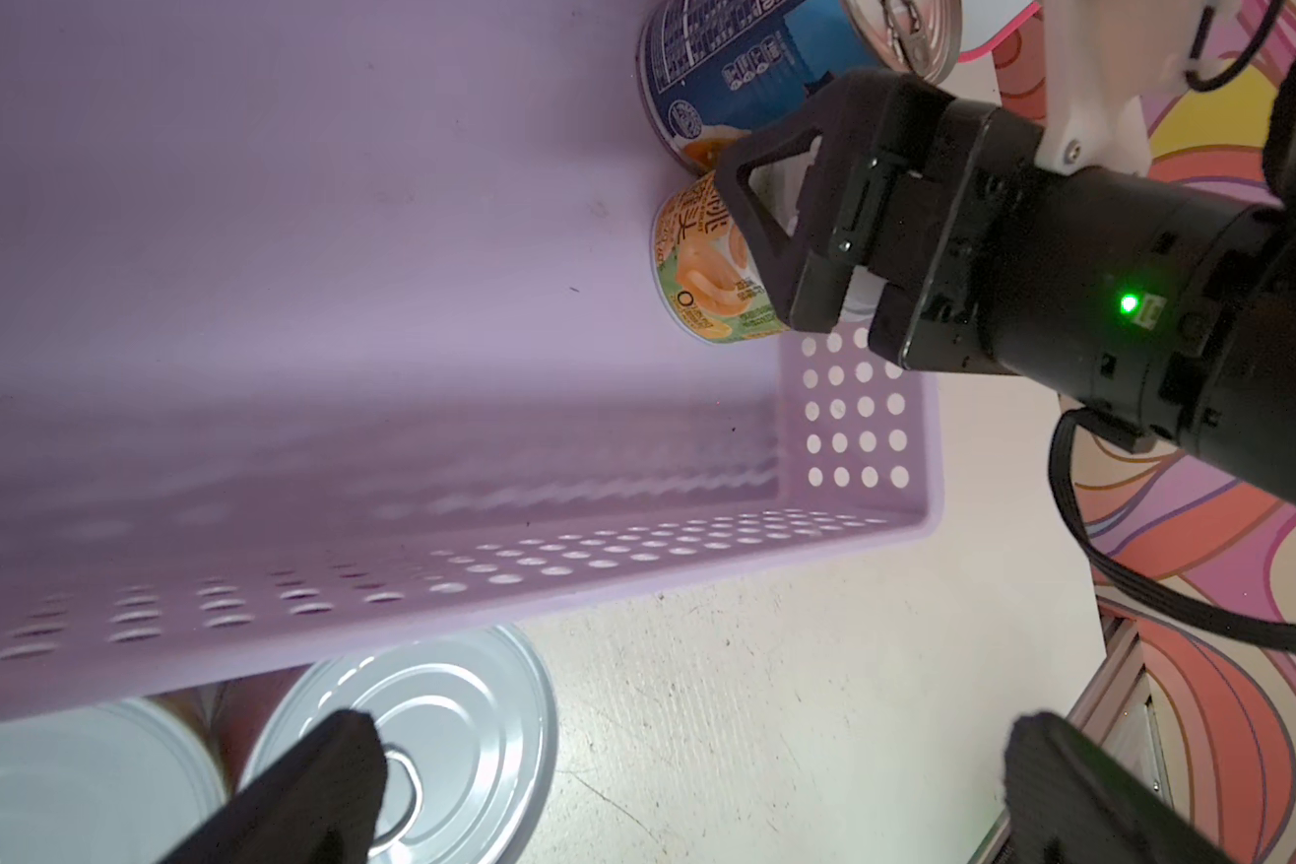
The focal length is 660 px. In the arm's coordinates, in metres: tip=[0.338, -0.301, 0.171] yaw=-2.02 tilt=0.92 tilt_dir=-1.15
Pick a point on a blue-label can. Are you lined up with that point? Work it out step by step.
Blue-label can: at (765, 30)
Where the gripper would land, going straight down: (448, 647)
Offset right in the picture ≈ 0.099 m
Offset up in the picture ≈ 0.196 m
Picture right, in the arm's axes = (cos(yaw), sin(yaw)) = (cos(-2.02), sin(-2.02)) = (-0.434, -0.901)
Picture up, in the arm's axes = (-sin(yaw), cos(yaw)) = (0.901, -0.434)
Move = offset right × picture right + offset up × picture up = 0.099 × (-0.434, -0.901) + 0.196 × (0.901, -0.434) = (0.134, -0.174) m
Goal = tip + move = (0.338, -0.301) + (0.134, -0.174) = (0.472, -0.475) m
Distance to move = √(0.134² + (-0.174)²) = 0.220 m
Lined up (within 0.02 m)? 0.220 ≥ 0.02, so no
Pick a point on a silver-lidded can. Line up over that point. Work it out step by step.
Silver-lidded can: at (450, 756)
Where the gripper would land, going straight down: (448, 647)
Offset right in the picture ≈ 0.002 m
Offset up in the picture ≈ -0.025 m
Picture right, in the arm's axes = (cos(yaw), sin(yaw)) = (cos(-2.02), sin(-2.02)) = (-0.434, -0.901)
Picture up, in the arm's axes = (-sin(yaw), cos(yaw)) = (0.901, -0.434)
Move = offset right × picture right + offset up × picture up = 0.002 × (-0.434, -0.901) + (-0.025) × (0.901, -0.434) = (-0.023, 0.009) m
Goal = tip + move = (0.338, -0.301) + (-0.023, 0.009) = (0.315, -0.292) m
Distance to move = √((-0.023)² + 0.009²) = 0.025 m
Lined up already (within 0.02 m)? 0.025 ≥ 0.02, so no
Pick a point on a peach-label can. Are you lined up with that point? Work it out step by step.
Peach-label can: at (700, 276)
Where the gripper would land, going straight down: (448, 647)
Offset right in the picture ≈ 0.106 m
Offset up in the picture ≈ 0.120 m
Picture right, in the arm's axes = (cos(yaw), sin(yaw)) = (cos(-2.02), sin(-2.02)) = (-0.434, -0.901)
Picture up, in the arm's axes = (-sin(yaw), cos(yaw)) = (0.901, -0.434)
Move = offset right × picture right + offset up × picture up = 0.106 × (-0.434, -0.901) + 0.120 × (0.901, -0.434) = (0.062, -0.148) m
Goal = tip + move = (0.338, -0.301) + (0.062, -0.148) = (0.400, -0.449) m
Distance to move = √(0.062² + (-0.148)²) = 0.160 m
Lined up (within 0.02 m)? 0.160 ≥ 0.02, so no
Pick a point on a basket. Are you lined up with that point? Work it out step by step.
Basket: at (868, 526)
Where the gripper would land, going straight down: (448, 647)
Offset right in the picture ≈ 0.159 m
Offset up in the picture ≈ 0.025 m
Picture right, in the arm's axes = (cos(yaw), sin(yaw)) = (cos(-2.02), sin(-2.02)) = (-0.434, -0.901)
Picture up, in the arm's axes = (-sin(yaw), cos(yaw)) = (0.901, -0.434)
Move = offset right × picture right + offset up × picture up = 0.159 × (-0.434, -0.901) + 0.025 × (0.901, -0.434) = (-0.046, -0.154) m
Goal = tip + move = (0.338, -0.301) + (-0.046, -0.154) = (0.292, -0.455) m
Distance to move = √((-0.046)² + (-0.154)²) = 0.161 m
Lined up (within 0.02 m)? 0.161 ≥ 0.02, so no
